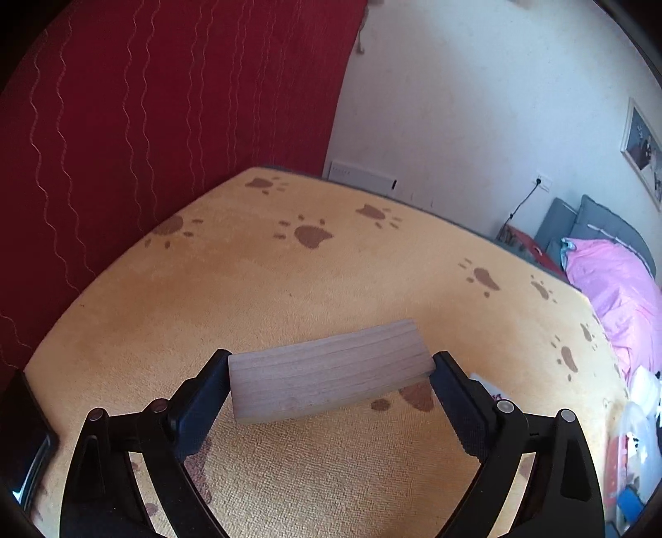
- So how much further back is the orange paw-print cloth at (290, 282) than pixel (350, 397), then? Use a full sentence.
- Seen from the camera, the orange paw-print cloth at (290, 282) lies further off than pixel (350, 397) by about 108 millimetres.
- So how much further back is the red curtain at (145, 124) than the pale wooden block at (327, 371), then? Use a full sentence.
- Seen from the camera, the red curtain at (145, 124) lies further off than the pale wooden block at (327, 371) by about 58 millimetres.
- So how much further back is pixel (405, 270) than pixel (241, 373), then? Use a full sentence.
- Seen from the camera, pixel (405, 270) lies further off than pixel (241, 373) by about 150 millimetres.
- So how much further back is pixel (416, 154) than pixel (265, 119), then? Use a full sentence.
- Seen from the camera, pixel (416, 154) lies further off than pixel (265, 119) by about 860 millimetres.
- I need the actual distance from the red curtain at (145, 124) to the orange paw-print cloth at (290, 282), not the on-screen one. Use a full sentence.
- The distance separating the red curtain at (145, 124) and the orange paw-print cloth at (290, 282) is roughly 214 millimetres.
